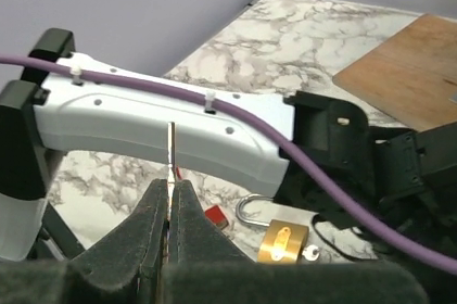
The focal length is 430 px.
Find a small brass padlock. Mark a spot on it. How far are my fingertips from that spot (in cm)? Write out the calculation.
Where the fingertips would meet: at (173, 190), depth ≈ 14.9 cm
Small brass padlock: at (286, 239), depth ≈ 54.1 cm
Forward = object depth - fingertip depth = 54.1 - 14.9 = 39.2 cm
Right of the fingertips ≈ 12.7 cm
Down from the fingertips ≈ 11.5 cm
Straight-line distance = sqrt(forward^2 + right^2 + down^2) = sqrt(39.2^2 + 12.7^2 + 11.5^2) = 42.8 cm
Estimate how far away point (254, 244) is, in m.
0.572
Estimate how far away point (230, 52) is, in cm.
90.9
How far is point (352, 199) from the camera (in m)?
0.279
